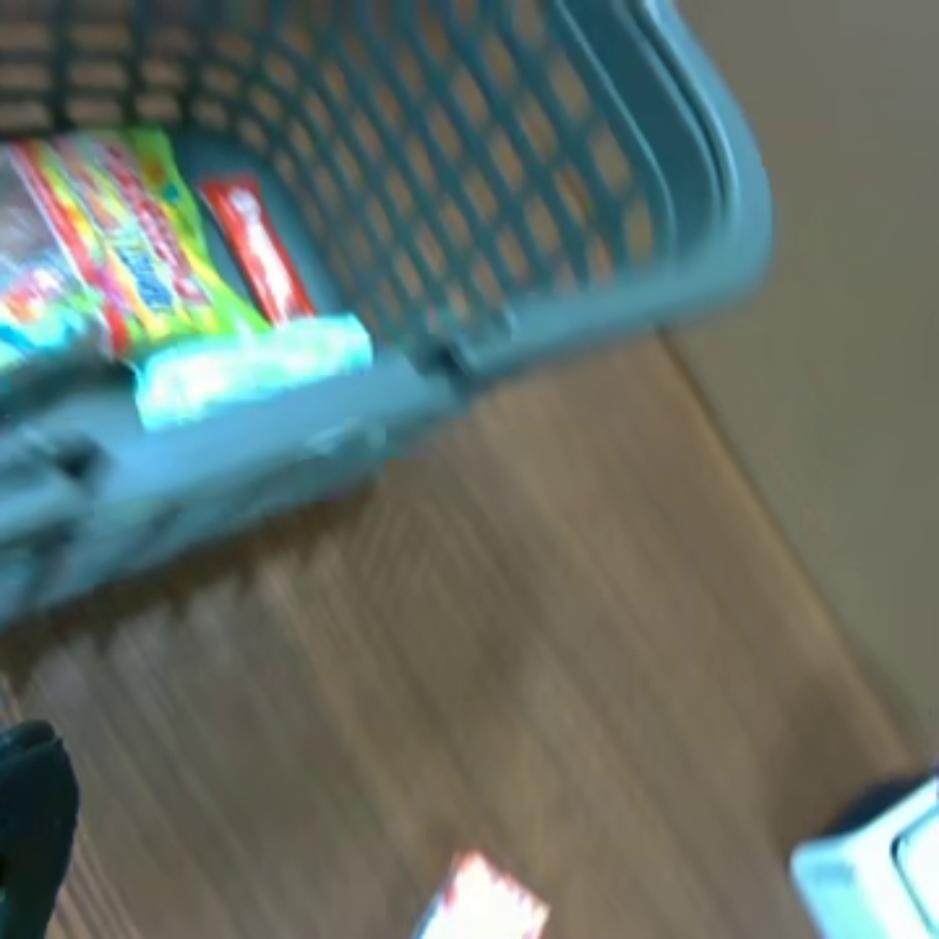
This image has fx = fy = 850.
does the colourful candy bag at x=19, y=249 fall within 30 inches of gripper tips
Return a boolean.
True
